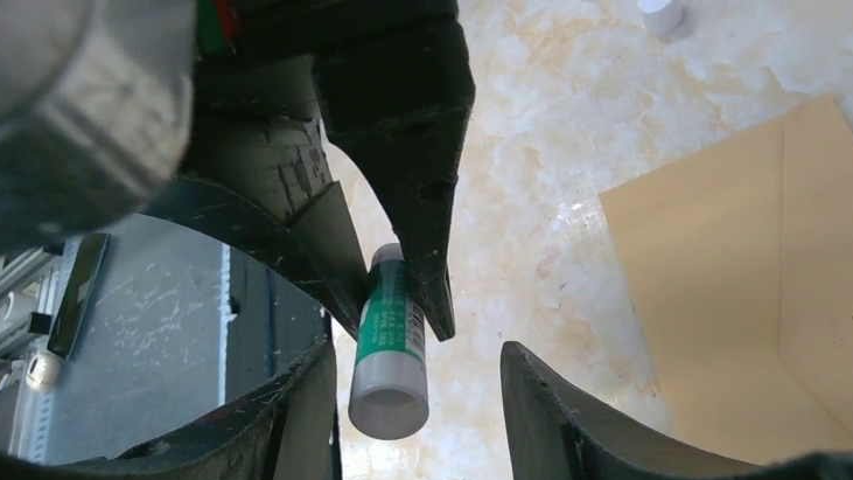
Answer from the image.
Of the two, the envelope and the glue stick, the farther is the envelope.
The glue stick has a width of two centimetres.
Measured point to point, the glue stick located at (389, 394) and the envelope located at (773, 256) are twenty centimetres apart.
